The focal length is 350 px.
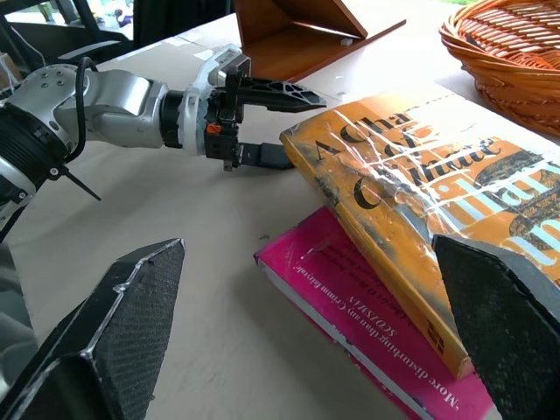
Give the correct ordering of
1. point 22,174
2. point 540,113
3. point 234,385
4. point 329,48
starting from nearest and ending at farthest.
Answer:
point 234,385, point 22,174, point 540,113, point 329,48

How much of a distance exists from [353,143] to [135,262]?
21.9cm

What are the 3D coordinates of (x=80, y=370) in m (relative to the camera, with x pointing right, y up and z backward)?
(-0.032, -0.026, -0.055)

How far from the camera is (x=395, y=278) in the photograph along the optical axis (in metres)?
0.183

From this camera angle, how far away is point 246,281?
257mm

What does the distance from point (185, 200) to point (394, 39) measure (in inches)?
17.79

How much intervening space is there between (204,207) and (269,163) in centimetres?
7.7

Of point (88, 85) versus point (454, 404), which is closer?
point (454, 404)

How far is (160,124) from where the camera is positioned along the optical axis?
0.968ft

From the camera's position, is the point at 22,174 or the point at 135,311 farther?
the point at 22,174

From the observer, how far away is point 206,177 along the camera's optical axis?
13.88 inches

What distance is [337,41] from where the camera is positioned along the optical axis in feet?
1.820

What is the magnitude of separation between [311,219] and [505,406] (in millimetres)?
188

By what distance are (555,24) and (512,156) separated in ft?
1.080

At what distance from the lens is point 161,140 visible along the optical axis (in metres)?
0.306

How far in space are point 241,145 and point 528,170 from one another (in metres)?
0.237

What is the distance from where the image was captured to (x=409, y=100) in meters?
0.299

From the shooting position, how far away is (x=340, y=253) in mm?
229

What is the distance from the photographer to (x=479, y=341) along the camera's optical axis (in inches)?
3.09

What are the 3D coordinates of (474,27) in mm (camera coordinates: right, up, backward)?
(254, 234, -431)

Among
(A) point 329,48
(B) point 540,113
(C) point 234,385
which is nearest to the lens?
(C) point 234,385

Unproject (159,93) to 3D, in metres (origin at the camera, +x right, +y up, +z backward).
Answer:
(-0.099, 0.101, -0.293)

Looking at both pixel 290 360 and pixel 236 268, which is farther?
pixel 236 268
